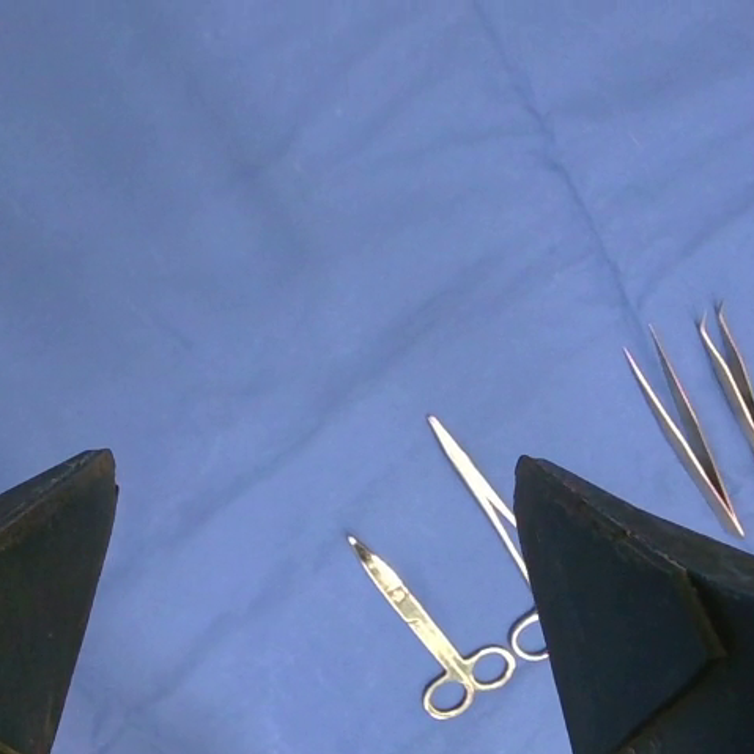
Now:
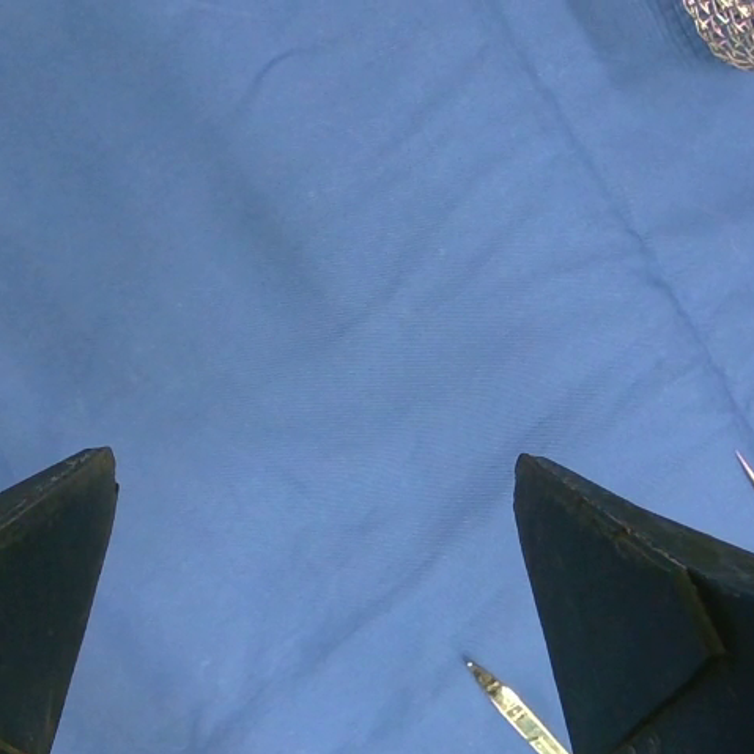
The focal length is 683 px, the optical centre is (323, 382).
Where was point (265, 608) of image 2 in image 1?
[148, 464]
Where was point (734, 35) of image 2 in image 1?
out of view
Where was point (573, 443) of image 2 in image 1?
[464, 323]
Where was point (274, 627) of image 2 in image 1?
[157, 484]
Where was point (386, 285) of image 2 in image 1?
[280, 139]
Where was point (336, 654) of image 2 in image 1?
[218, 517]
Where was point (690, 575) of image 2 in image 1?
on the gripper
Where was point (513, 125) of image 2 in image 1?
out of view
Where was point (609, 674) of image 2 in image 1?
on the gripper
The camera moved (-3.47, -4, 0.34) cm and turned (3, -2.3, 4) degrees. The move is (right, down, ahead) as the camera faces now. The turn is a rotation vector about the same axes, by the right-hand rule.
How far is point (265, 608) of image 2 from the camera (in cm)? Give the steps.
Match in image 1: (148, 464)
Lens distortion: small
Without the rotation = (148, 464) rotated by (-3, 2.3, -4) degrees = (183, 511)
Disparity in y = 511 - 608 = -97 px
Pixels from centre = 511 - 382 = 129 px
Depth = (focal length × move down - pixels from centre × move ahead) / disparity = (683 × (-4) - 129 × 0.34) / (-97) = (-2732 - 43.86) / (-97) = -2775.86 / (-97) = 28.6 cm
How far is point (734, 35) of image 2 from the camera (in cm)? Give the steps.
Match in image 1: out of view, so can't triangulate
Depth by eye ≈ 22.6 cm
